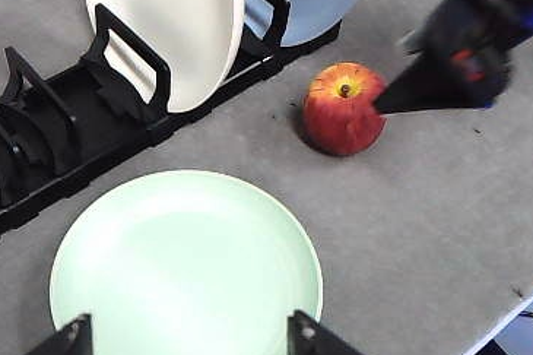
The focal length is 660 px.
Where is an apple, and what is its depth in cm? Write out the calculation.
Pixel: (342, 107)
Edge pixels: (342, 62), (342, 155)
Apparent size = 155 − 62 = 93 px
Real size ≈ 7.8 cm
Distance from the camera = focal length × real size ÷ apparent size = 660 × 7.8 ÷ 93 = 55.4 cm
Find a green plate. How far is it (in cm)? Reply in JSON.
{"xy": [184, 287], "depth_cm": 51.0}
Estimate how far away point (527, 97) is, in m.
0.625
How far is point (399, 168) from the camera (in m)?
0.579
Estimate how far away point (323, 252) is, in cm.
53.3
